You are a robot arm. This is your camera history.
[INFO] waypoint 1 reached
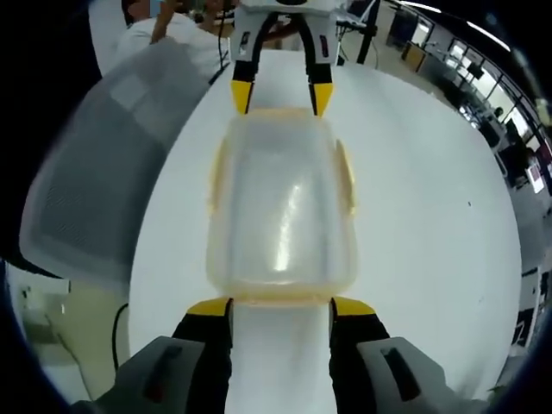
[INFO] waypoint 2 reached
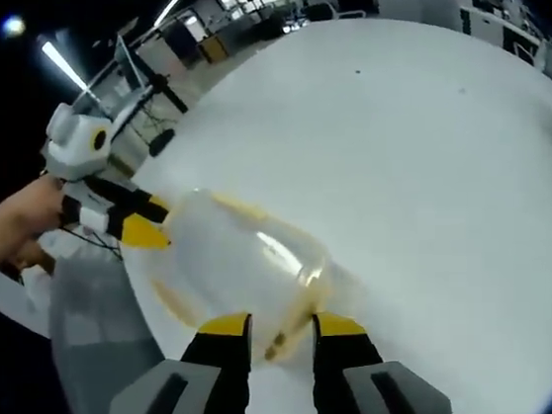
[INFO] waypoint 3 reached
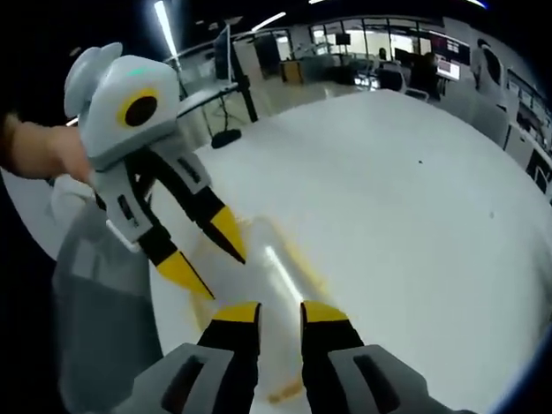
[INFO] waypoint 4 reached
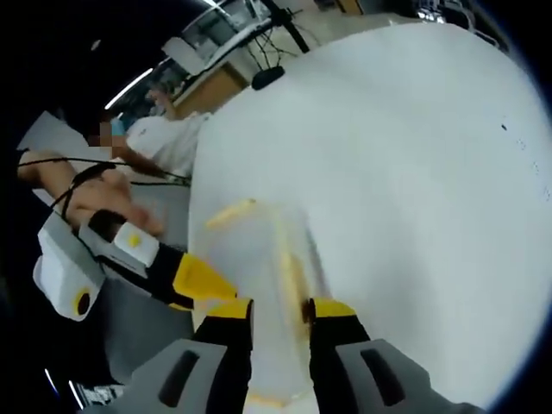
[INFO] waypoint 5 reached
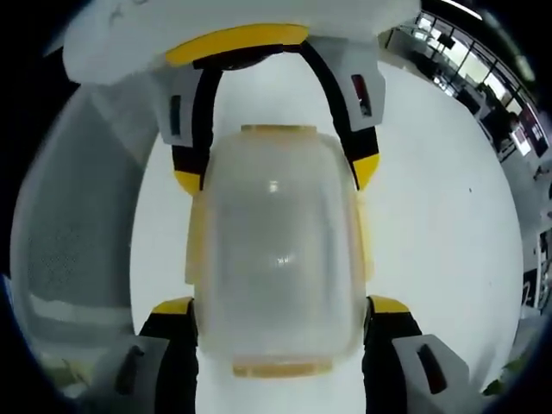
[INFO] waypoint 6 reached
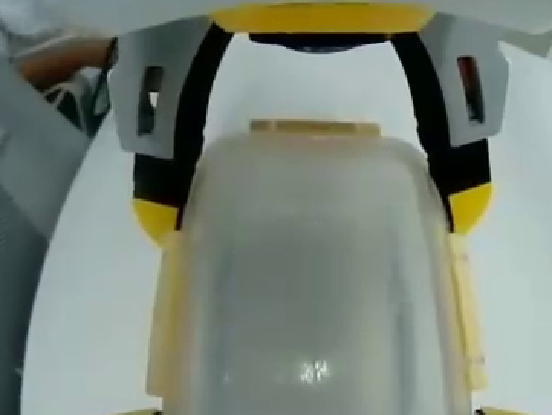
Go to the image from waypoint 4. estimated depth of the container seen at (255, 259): 23.4 centimetres
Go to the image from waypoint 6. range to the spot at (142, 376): 16.1 centimetres
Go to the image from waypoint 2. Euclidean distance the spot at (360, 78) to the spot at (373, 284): 36.5 centimetres
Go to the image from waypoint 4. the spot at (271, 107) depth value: 34.2 centimetres
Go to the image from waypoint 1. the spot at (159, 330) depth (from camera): 15.5 centimetres
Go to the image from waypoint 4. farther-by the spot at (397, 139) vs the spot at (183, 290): 8.1 centimetres
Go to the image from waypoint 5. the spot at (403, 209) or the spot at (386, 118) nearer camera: the spot at (403, 209)
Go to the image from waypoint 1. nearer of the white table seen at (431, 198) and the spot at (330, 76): the spot at (330, 76)
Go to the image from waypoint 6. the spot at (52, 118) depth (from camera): 24.3 centimetres
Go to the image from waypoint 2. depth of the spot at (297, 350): 16.5 centimetres
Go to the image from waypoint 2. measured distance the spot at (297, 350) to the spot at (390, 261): 12.2 centimetres
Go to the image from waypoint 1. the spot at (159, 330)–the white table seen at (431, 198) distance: 44.8 centimetres
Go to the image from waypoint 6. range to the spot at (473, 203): 12.4 centimetres
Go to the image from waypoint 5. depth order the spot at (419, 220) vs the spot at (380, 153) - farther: the spot at (380, 153)
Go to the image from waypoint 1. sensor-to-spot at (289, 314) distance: 17.2 centimetres
